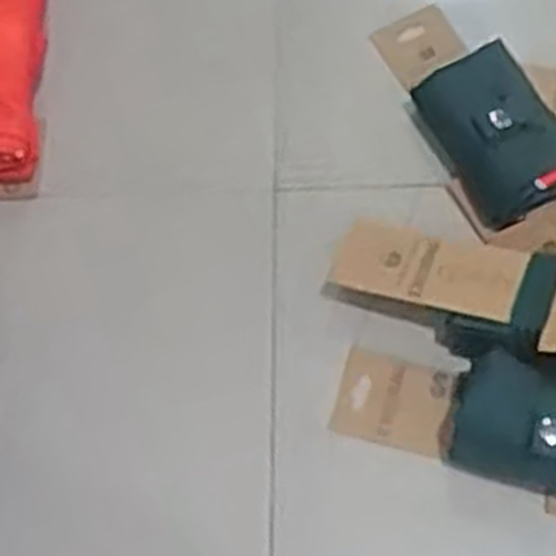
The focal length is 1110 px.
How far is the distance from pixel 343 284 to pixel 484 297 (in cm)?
7.1

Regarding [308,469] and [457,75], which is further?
[457,75]

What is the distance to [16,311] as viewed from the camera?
590 mm

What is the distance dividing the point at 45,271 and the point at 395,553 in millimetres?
236

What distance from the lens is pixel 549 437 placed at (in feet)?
1.612

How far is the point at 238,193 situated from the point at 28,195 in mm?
123

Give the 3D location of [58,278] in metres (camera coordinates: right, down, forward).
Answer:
(-0.116, 0.000, 0.594)

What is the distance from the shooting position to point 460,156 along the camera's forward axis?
574 mm

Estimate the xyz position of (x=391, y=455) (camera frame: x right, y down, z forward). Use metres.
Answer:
(0.055, 0.085, 0.531)

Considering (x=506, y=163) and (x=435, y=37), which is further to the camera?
(x=435, y=37)

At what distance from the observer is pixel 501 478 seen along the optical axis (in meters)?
0.510

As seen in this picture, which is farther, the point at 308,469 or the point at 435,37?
the point at 435,37

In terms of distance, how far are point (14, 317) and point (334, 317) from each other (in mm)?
169

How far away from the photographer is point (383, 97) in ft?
2.010

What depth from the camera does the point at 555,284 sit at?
53.2cm

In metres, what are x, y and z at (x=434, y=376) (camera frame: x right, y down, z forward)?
(0.077, 0.048, 0.545)

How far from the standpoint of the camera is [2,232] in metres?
0.605

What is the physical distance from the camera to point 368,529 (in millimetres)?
521

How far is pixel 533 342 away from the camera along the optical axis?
512mm

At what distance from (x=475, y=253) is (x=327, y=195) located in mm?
91

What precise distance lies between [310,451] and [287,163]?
157 mm
